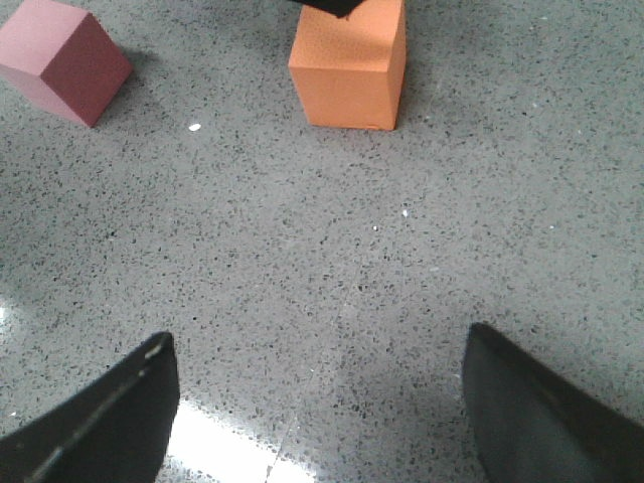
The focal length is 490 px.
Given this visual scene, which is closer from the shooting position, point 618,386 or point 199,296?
point 618,386

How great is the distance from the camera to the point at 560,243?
0.936ft

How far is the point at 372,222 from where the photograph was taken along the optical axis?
1.015 feet

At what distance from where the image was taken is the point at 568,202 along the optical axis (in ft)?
0.965

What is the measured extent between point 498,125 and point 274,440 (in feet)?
0.772

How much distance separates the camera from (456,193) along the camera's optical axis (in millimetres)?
308

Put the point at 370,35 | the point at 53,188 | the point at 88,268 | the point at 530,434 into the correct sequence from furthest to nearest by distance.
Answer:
the point at 53,188 → the point at 88,268 → the point at 370,35 → the point at 530,434

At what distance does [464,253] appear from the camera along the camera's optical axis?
29.2 centimetres

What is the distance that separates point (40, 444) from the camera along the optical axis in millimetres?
71

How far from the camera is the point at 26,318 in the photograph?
32.3 cm

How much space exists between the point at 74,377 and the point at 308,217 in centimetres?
17.2

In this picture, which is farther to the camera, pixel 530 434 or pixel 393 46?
pixel 393 46

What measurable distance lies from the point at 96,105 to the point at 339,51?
0.197 meters

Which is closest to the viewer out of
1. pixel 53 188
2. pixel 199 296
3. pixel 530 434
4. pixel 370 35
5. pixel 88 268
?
pixel 530 434

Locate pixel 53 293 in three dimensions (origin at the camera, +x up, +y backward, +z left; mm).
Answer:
(-41, -327, 173)

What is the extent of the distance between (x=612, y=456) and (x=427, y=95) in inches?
11.91

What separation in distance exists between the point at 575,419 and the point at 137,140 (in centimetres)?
34.9

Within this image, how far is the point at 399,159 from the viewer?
0.324 meters

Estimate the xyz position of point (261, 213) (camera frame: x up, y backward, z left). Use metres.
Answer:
(0.011, -0.325, 0.038)

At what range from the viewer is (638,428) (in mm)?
74

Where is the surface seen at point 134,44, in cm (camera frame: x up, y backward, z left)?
(14.9, -40.3, 14.9)

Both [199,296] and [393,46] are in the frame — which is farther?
[199,296]

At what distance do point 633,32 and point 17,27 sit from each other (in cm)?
41.8
